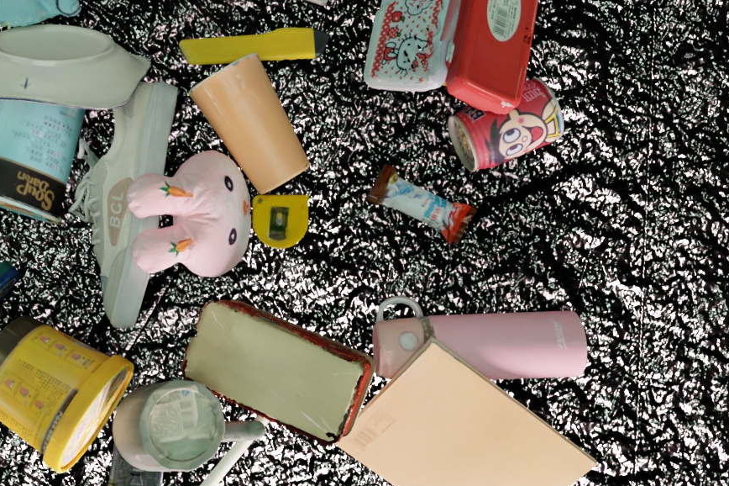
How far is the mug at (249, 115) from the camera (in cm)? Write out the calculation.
Edge pixels: (220, 68), (289, 180)
Actual size ≈ 12.9 cm
Apparent size = √((289 - 220)² + (180 - 68)²) = 132 px
Focal length ≈ 770 px
Distance = focal length × actual size / apparent size = 770 × 12.9 / 132 = 75.2 cm
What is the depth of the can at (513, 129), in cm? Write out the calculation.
Edge pixels: (454, 149), (558, 102)
Actual size ≈ 11.2 cm
Apparent size = √((558 - 454)² + (149 - 102)²) = 114 px
Distance = focal length × actual size / apparent size = 770 × 11.2 / 114 = 75.6 cm
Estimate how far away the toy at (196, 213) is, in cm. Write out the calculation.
Edge pixels: (205, 151), (204, 277)
Actual size ≈ 11.8 cm
Apparent size = √((205 - 204)² + (277 - 151)²) = 126 px
Distance = focal length × actual size / apparent size = 770 × 11.8 / 126 = 72.1 cm
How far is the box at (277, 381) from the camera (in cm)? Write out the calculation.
Edge pixels: (194, 334), (360, 406)
Actual size ≈ 17.1 cm
Apparent size = √((360 - 194)² + (406 - 334)²) = 181 px
Distance = focal length × actual size / apparent size = 770 × 17.1 / 181 = 72.7 cm
